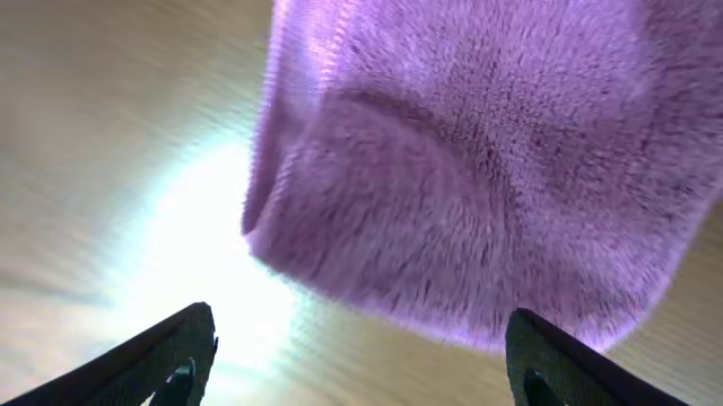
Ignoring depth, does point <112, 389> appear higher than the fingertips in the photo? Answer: no
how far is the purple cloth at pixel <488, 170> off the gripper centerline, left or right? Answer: 2 in to the right
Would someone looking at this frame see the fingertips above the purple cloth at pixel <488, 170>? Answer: no
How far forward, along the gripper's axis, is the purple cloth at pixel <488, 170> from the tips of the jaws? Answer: 2 in
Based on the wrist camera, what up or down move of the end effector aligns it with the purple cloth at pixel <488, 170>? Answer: 1 in up
